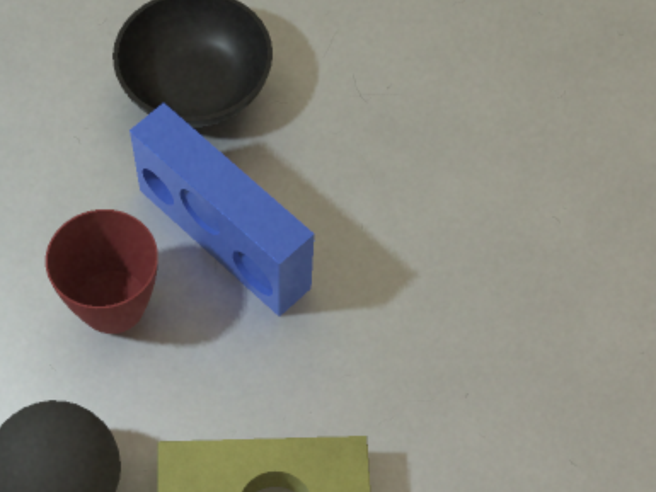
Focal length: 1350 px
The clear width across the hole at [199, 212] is 0.031 m.
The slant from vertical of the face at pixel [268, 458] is 90°.
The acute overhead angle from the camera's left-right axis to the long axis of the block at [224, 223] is 44°.
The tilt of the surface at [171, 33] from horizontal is 47°.
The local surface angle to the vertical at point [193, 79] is 90°.
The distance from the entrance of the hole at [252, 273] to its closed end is 0.004 m.
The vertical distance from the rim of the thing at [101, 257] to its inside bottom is 0.049 m.
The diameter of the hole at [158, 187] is 0.026 m.
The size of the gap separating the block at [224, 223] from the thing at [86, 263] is 0.031 m.
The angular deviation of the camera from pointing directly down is 29°.
